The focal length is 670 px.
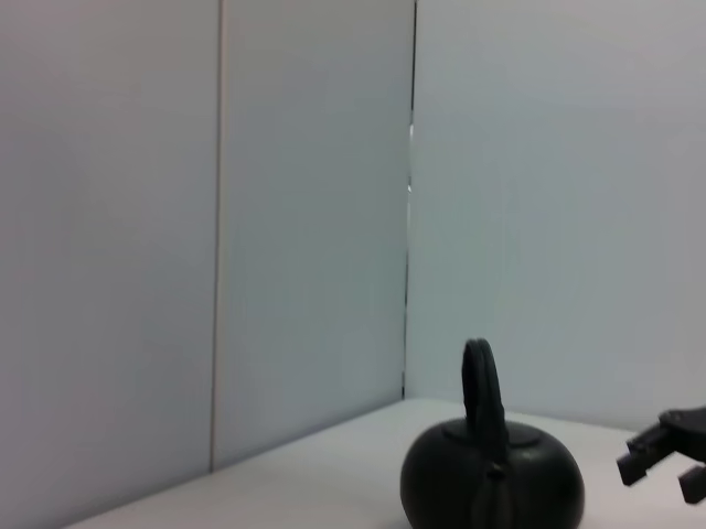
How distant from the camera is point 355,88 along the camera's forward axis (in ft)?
2.729

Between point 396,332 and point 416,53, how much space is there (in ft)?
1.305

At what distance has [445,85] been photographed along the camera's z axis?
93.5cm

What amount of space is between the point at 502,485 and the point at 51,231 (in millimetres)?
372

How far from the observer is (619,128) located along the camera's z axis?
32.30 inches

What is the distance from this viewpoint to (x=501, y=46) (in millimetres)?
891

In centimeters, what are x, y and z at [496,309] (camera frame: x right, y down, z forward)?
(20.6, 5.7, 91.6)

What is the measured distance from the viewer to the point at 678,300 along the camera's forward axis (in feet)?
2.628

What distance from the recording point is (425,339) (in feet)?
3.197

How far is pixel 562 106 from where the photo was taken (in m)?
0.854

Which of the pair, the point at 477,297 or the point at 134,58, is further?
the point at 477,297

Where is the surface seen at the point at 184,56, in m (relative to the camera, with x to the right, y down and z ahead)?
(-0.143, -0.188, 0.604)

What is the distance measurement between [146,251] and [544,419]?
0.568 meters

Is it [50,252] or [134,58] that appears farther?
[134,58]

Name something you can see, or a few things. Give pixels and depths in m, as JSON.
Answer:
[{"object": "teapot", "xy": [492, 478], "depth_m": 0.443}]

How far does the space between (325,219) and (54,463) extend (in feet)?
1.305

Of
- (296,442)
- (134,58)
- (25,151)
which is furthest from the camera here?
(296,442)

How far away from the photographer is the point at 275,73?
705 mm
